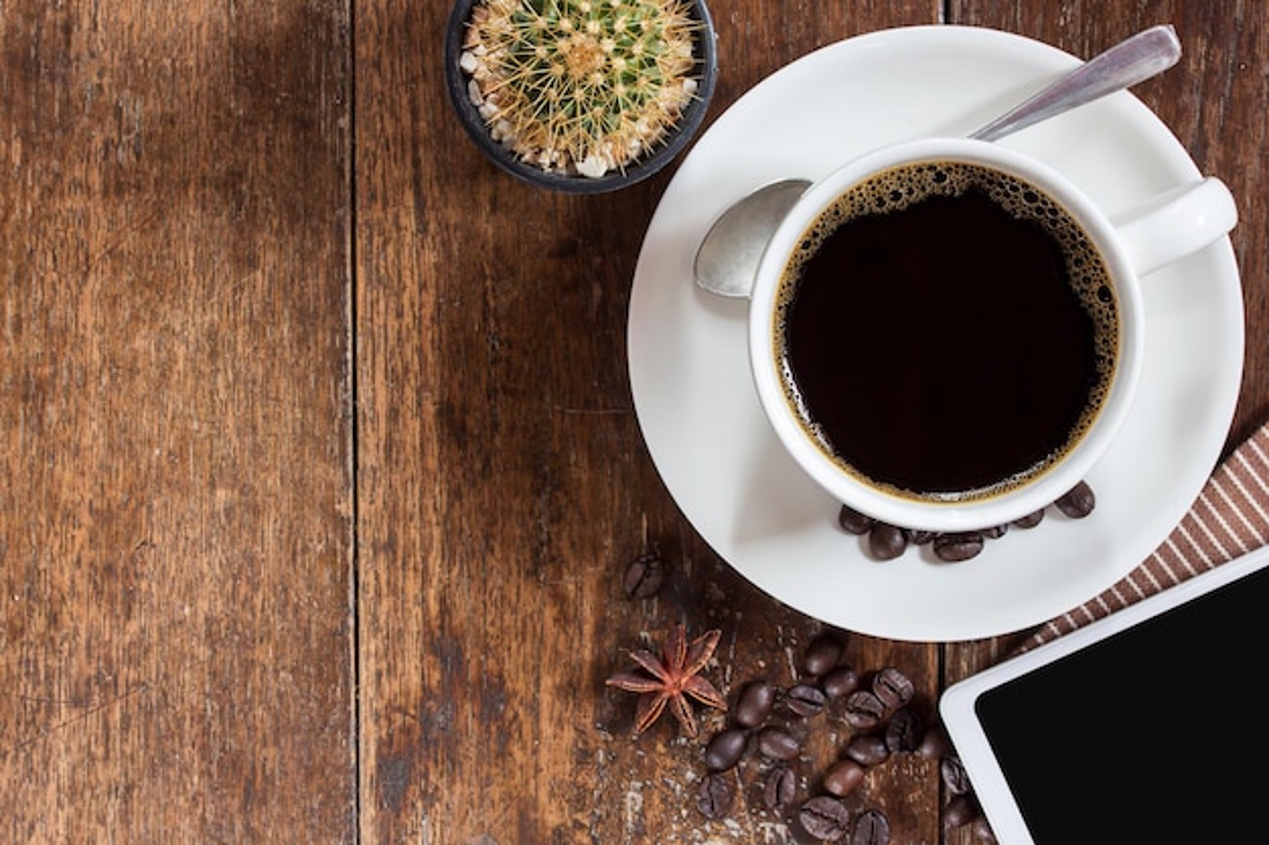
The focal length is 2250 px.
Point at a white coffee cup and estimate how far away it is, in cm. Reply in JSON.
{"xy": [1122, 272], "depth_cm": 49.7}
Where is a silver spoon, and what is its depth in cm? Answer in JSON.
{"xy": [1063, 94], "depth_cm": 52.3}
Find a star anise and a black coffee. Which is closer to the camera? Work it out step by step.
Star anise: pixel (672, 679), depth ≈ 59.0 cm
Black coffee: pixel (947, 333), depth ≈ 53.5 cm
Comparison: 53.5 < 59.0
Closer: black coffee
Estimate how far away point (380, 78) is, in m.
0.59
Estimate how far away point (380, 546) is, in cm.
59.9
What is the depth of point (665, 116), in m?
0.55
